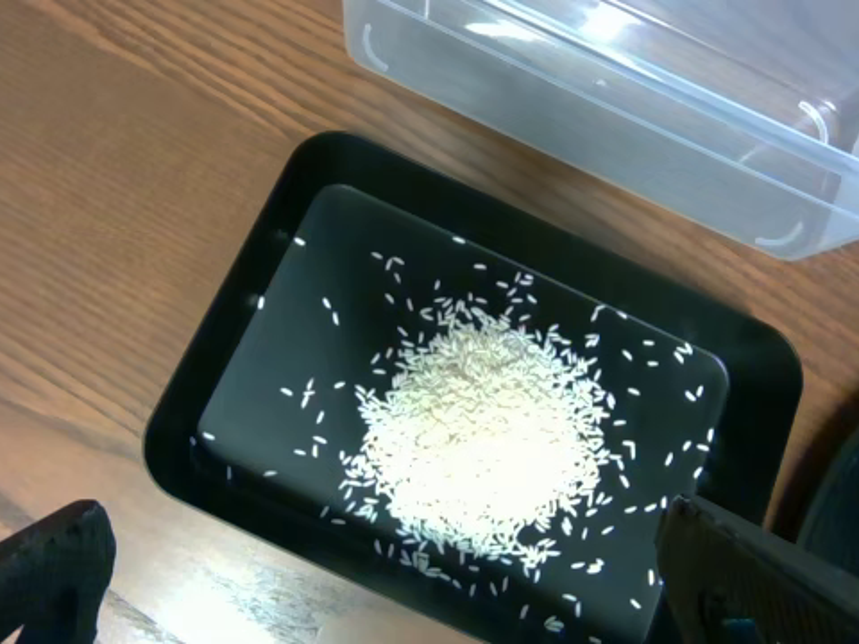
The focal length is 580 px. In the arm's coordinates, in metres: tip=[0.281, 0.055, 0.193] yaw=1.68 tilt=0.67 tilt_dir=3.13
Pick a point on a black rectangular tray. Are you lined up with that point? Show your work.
Black rectangular tray: pixel (357, 199)
Spot straight below the gripper: (345, 473)
Gap right in the picture ≈ 0.003 m
Gap up in the picture ≈ 0.146 m
Picture right, in the arm's axes = (cos(yaw), sin(yaw)) = (cos(1.68), sin(1.68)) = (-0.109, 0.994)
Picture up, in the arm's axes = (-sin(yaw), cos(yaw)) = (-0.994, -0.109)
Move = gap right × picture right + gap up × picture up = 0.003 × (-0.109, 0.994) + 0.146 × (-0.994, -0.109) = (-0.145, -0.013) m
Target = tip + move = (0.281, 0.055) + (-0.145, -0.013) = (0.136, 0.042) m
Length of the move = √((-0.145)² + (-0.013)²) = 0.146 m
Lined up (within 0.02 m)? 0.146 ≥ 0.02, so no
